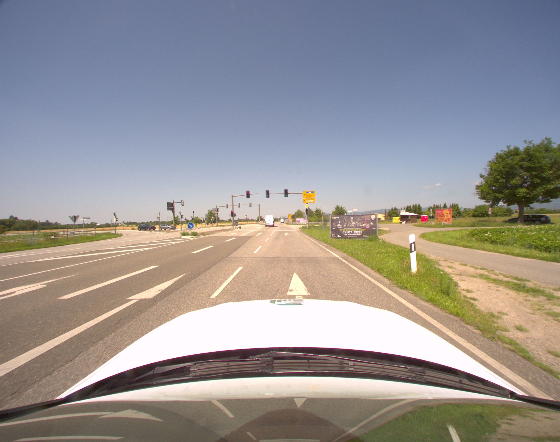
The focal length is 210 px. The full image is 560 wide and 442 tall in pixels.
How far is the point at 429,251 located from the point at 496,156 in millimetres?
33560

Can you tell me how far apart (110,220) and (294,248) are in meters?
41.1

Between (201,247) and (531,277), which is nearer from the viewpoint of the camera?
(531,277)

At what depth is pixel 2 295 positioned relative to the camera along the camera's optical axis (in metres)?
4.51

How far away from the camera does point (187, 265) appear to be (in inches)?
296

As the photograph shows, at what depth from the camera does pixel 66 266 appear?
738 centimetres

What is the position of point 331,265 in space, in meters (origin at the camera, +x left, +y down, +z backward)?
(-1.58, 1.52, -7.00)

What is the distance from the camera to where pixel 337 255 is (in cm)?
894

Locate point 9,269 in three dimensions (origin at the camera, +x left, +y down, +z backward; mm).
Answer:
(9367, 1658, -7146)

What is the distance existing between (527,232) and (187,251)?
19.7 meters

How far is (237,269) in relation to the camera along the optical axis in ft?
22.0

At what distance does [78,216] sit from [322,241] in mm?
23786

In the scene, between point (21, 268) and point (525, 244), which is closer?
point (21, 268)

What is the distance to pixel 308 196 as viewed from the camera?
117 ft

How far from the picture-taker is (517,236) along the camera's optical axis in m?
11.0

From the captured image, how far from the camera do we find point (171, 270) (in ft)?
22.0

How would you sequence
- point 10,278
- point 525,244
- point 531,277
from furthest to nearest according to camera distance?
point 525,244 > point 10,278 > point 531,277

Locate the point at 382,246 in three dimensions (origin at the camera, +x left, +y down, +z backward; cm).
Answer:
(-514, 139, -1097)

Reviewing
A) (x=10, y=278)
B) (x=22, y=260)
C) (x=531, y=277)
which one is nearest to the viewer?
(x=531, y=277)

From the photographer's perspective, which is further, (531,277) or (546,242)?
(546,242)

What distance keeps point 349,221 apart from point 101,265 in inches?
557

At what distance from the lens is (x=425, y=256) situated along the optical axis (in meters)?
8.00

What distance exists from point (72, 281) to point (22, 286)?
932 millimetres
